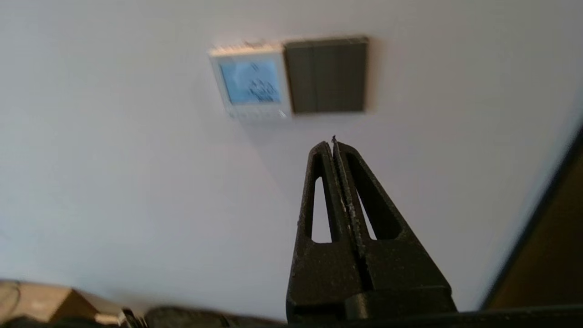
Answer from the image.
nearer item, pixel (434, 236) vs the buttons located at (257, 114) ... the buttons located at (257, 114)
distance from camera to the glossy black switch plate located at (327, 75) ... 34.6 cm
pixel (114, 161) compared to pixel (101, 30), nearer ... pixel (101, 30)
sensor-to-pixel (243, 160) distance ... 45.2 cm
